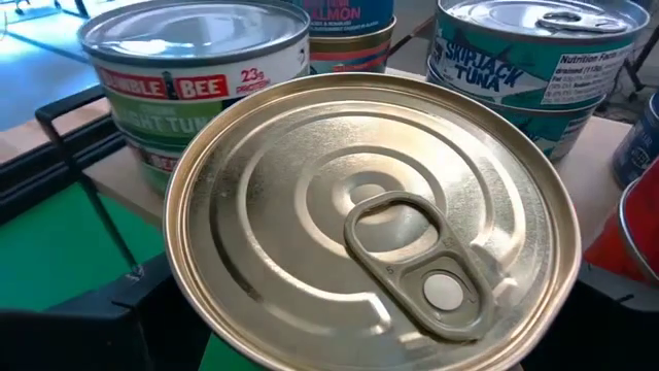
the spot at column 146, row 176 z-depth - 15.0 cm.
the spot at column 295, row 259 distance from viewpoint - 7.0 cm.
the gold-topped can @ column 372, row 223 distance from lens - 7.5 cm.
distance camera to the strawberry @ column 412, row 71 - Not visible.
